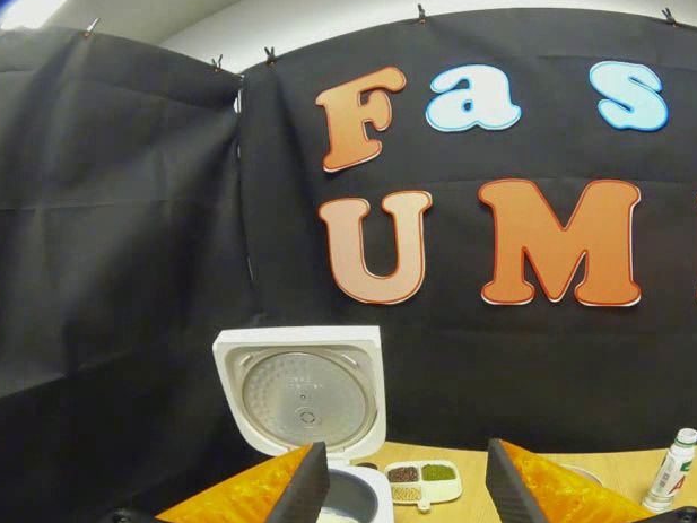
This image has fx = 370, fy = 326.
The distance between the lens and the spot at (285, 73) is one hundred twelve centimetres.
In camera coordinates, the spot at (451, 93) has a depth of eighty centimetres.
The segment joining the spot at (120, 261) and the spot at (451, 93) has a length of ninety-two centimetres.
